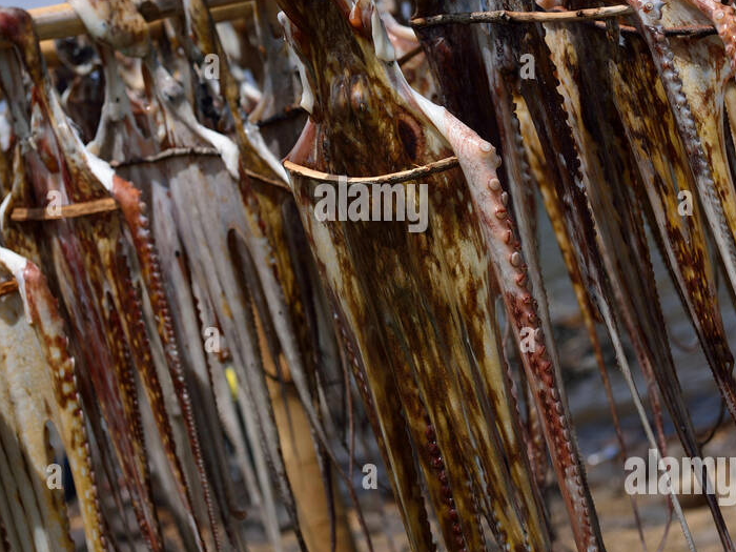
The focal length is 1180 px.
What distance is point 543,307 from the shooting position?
165cm

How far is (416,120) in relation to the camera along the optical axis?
5.37ft

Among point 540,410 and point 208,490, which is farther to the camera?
point 208,490

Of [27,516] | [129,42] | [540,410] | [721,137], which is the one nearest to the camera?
[540,410]

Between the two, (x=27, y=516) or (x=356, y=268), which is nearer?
(x=356, y=268)

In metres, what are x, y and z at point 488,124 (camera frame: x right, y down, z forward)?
(0.20, -0.25, 1.93)

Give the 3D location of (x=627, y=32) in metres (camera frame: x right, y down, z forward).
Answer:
(0.42, -0.39, 1.88)

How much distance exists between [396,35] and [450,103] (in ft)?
4.49

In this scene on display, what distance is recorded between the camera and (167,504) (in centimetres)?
283

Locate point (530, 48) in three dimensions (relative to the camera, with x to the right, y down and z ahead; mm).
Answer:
(257, -359, 1855)

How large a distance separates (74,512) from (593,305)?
11.5 metres

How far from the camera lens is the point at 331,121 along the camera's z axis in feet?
5.68

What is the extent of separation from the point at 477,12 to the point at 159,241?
124 cm

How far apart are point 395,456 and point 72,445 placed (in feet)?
2.26

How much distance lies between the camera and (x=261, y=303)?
295 cm

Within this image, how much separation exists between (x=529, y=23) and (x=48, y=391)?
107 cm

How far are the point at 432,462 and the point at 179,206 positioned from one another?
1.36 meters

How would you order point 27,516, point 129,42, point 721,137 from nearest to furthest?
1. point 721,137
2. point 27,516
3. point 129,42

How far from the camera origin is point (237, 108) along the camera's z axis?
290cm

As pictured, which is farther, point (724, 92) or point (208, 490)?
point (208, 490)

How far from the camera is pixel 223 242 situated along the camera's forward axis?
283 centimetres

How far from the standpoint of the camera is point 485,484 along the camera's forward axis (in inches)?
63.4

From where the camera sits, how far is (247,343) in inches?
111
